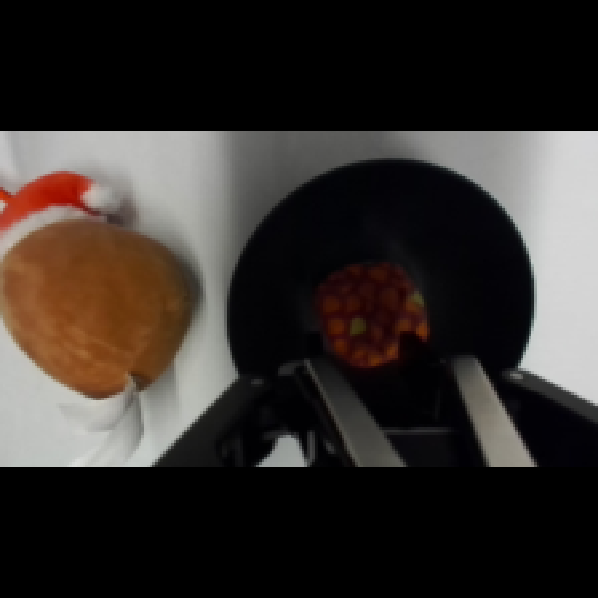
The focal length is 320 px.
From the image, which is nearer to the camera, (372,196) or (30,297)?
(30,297)

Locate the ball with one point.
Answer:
[372,313]

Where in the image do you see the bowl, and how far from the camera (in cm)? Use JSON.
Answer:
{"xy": [468, 228], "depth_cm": 19.2}

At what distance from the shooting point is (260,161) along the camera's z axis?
0.698 feet

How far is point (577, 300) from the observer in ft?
0.83

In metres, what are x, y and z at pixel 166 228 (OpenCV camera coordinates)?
(-0.090, -0.051, 0.219)

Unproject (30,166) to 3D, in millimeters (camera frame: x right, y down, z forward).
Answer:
(-171, -87, 204)

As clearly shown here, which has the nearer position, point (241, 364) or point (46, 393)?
point (241, 364)

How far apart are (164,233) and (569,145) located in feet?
0.94

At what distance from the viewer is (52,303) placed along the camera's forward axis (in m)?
0.15

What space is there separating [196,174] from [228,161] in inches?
0.90

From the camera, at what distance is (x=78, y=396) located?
24.3 centimetres

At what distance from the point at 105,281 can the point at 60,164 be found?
0.11 metres

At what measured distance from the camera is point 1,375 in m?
0.23

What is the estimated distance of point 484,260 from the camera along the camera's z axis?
0.20 metres

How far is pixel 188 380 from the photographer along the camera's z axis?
246 mm

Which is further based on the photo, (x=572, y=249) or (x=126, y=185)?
(x=572, y=249)

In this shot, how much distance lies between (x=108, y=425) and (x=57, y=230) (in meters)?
0.10

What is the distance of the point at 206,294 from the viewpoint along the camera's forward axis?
9.10 inches
